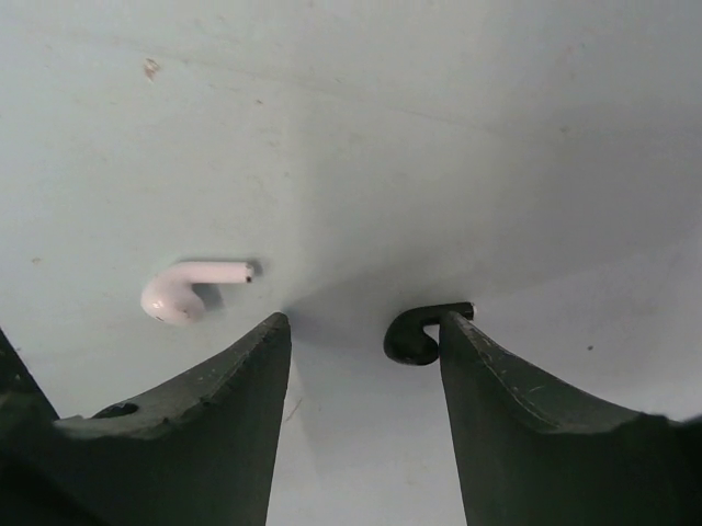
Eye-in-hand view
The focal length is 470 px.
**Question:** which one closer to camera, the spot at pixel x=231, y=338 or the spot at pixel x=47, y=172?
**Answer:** the spot at pixel x=47, y=172

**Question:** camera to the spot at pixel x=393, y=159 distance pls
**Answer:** approx. 5.1 inches

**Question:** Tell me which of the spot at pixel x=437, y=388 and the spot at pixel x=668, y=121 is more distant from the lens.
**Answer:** the spot at pixel x=437, y=388

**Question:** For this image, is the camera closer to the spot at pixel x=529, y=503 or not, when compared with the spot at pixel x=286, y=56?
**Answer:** yes

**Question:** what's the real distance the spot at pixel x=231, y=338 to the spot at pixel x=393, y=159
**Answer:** approx. 3.0 inches

